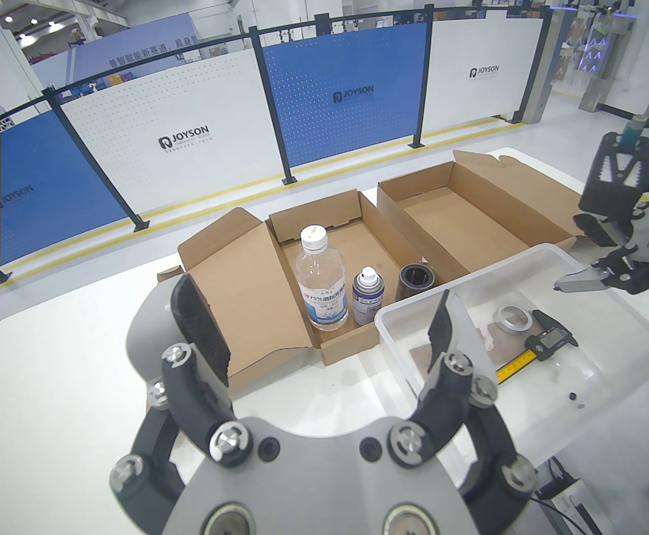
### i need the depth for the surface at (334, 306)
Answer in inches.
13.6 in

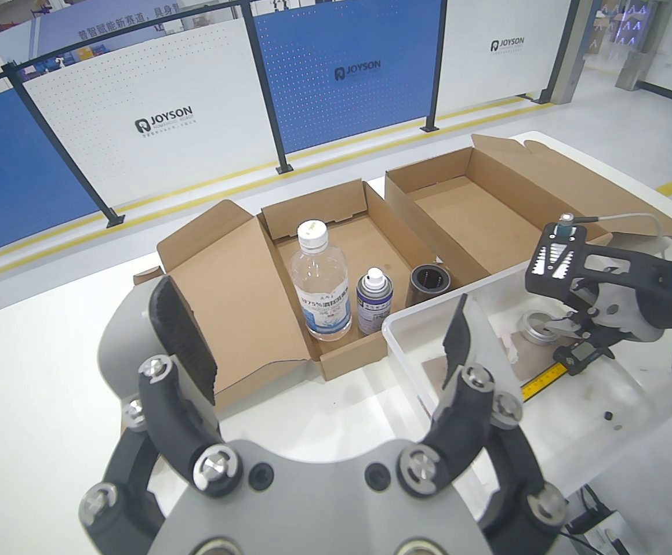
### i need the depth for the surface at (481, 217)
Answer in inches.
21.5 in

